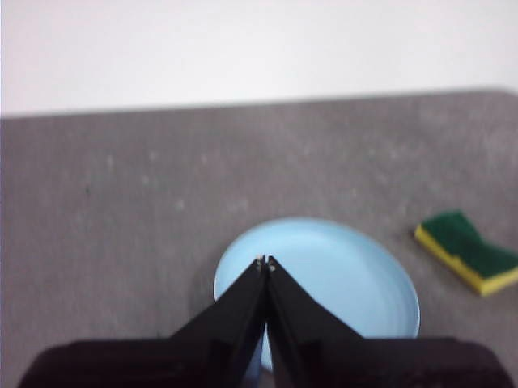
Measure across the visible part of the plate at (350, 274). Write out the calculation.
True size ≈ 20.4 cm
Edge pixels: (227, 248), (416, 297)
Size in the image = √((416 - 227)² + (297 - 248)²) = 195 px
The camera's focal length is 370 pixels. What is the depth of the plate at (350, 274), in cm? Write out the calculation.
Depth = focal length × true size / size in the image = 370 × 20.4 / 195 = 38.7 cm
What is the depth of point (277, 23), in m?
0.741
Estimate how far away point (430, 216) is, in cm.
52.9
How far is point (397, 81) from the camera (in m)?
0.916
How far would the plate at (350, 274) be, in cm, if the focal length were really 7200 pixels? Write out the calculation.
Depth = focal length × true size / size in the image = 7200 × 20.4 / 195 = 753.2 cm
